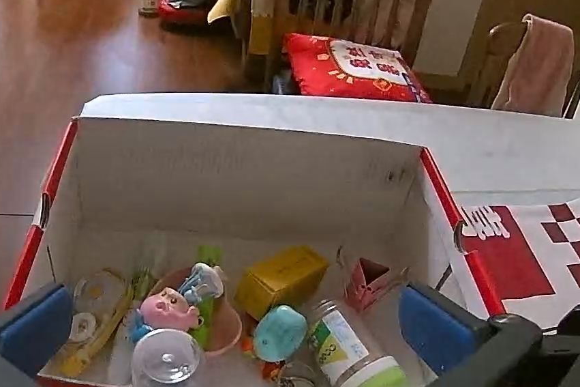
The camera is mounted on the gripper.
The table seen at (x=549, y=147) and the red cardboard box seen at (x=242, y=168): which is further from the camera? The table is the farther one.
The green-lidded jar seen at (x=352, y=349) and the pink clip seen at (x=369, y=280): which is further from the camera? The pink clip is the farther one.
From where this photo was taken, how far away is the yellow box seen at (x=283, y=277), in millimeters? Roughly 349 millimeters from the viewpoint.
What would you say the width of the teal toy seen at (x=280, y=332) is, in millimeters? 40 millimeters, roughly.
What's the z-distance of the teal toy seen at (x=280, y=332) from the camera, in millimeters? Somewhere near 319 millimeters.
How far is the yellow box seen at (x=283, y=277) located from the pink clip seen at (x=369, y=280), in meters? Roughly 0.07 meters.
